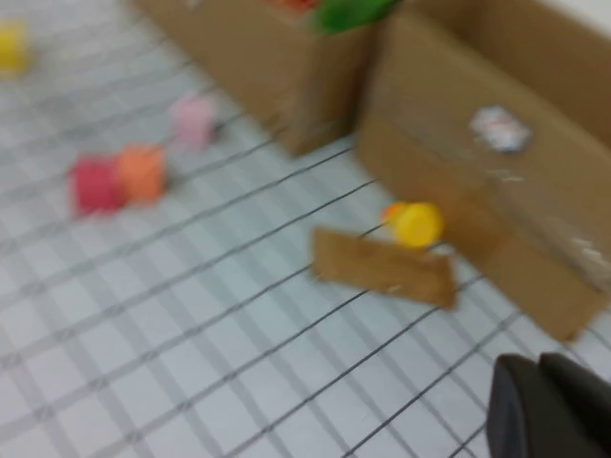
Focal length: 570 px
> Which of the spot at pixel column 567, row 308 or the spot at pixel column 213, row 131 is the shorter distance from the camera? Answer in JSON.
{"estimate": "spot at pixel column 567, row 308"}
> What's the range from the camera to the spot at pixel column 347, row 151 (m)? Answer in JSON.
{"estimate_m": 0.570}
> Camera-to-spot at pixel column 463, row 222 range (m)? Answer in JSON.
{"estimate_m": 0.481}
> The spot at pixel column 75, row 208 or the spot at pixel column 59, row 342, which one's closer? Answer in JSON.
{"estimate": "spot at pixel column 59, row 342"}
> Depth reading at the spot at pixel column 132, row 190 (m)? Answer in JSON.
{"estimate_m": 0.461}
